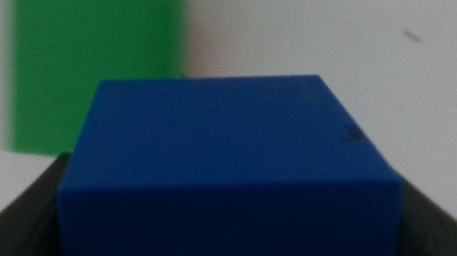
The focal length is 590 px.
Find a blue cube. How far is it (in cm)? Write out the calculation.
Position in the image: (232, 186)
Edges: (63, 179), (400, 179)
Apparent size = 400 − 63 = 337 px
Actual size ≈ 5.7 cm
Depth = focal length × actual size ÷ apparent size = 590 × 5.7 ÷ 337 = 10.0 cm
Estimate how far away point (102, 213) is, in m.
0.096
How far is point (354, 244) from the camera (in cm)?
10.0
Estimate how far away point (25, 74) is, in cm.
16.8
